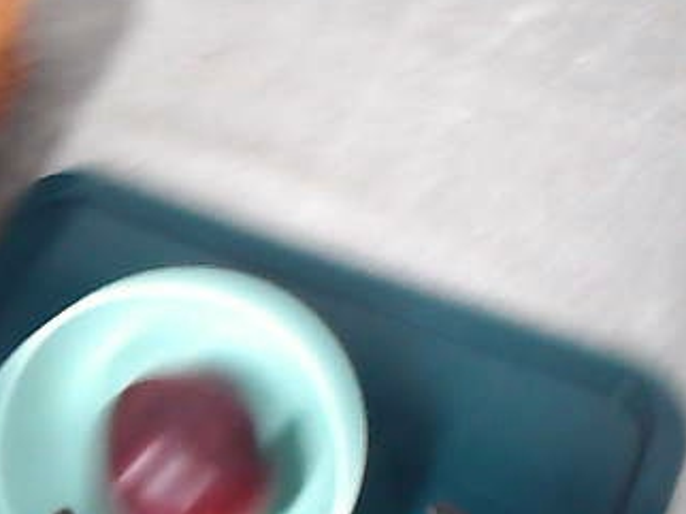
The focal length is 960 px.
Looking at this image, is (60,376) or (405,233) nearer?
(60,376)

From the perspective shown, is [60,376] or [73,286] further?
[73,286]

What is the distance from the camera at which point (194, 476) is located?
0.283m

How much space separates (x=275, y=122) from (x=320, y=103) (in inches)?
0.78

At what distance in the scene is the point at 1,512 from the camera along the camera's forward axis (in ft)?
0.944

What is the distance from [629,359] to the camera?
0.340 meters

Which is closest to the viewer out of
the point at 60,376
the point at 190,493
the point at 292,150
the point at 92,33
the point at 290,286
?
the point at 190,493

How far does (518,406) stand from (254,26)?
0.643 ft

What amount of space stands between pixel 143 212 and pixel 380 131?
0.329 ft

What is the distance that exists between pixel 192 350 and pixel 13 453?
0.069m

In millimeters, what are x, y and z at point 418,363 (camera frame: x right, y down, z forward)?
(27, 38, 348)

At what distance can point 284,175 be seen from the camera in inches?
15.19

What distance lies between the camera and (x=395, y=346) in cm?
35.1

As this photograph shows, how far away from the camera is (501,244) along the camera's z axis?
36.6 cm

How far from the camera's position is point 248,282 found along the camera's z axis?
36.7 cm

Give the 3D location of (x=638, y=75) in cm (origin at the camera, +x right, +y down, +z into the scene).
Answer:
(11.3, -7.0, 39.0)

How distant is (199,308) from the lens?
12.40 inches

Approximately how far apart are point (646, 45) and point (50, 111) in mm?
245

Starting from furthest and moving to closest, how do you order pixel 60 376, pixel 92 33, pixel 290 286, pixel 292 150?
pixel 92 33 > pixel 292 150 > pixel 290 286 > pixel 60 376

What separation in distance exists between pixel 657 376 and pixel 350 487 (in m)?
0.121

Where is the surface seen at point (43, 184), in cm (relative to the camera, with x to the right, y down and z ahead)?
(-12.3, -3.0, 38.9)

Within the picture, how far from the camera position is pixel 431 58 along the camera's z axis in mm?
402

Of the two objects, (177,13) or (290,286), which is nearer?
(290,286)
